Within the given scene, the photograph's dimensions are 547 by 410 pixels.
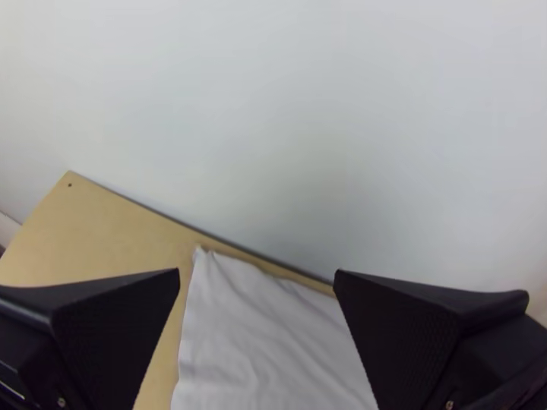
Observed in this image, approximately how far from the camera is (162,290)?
3.39 inches

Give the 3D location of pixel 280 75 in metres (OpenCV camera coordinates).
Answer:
(0.009, -0.140, 0.259)

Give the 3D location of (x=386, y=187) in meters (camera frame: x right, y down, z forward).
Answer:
(0.162, -0.026, 0.353)

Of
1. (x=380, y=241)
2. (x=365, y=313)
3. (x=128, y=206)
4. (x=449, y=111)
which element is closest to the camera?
(x=365, y=313)

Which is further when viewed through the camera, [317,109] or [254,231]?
[254,231]

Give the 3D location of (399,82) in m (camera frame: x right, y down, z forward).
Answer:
(0.145, -0.139, 0.250)

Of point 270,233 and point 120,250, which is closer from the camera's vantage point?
point 120,250

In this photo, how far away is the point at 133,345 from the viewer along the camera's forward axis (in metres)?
0.063

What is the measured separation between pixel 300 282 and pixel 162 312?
399 mm

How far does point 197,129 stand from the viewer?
1.006 ft

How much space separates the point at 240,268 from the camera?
0.414m

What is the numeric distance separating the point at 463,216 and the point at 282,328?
1.213ft

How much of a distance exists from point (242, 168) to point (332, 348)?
13.09 inches

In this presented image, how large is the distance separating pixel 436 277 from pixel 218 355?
0.504m

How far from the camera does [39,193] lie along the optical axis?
0.395 m

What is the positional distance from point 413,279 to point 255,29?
56.2 centimetres

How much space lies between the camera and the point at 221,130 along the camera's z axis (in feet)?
1.008

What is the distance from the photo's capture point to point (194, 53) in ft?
0.791

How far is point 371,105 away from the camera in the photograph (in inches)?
10.80

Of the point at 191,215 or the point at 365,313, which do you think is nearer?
the point at 365,313

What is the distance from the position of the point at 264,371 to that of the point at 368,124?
1.164 feet

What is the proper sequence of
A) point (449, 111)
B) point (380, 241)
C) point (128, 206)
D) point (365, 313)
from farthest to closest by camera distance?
point (380, 241) → point (128, 206) → point (449, 111) → point (365, 313)

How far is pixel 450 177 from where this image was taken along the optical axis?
13.02 inches
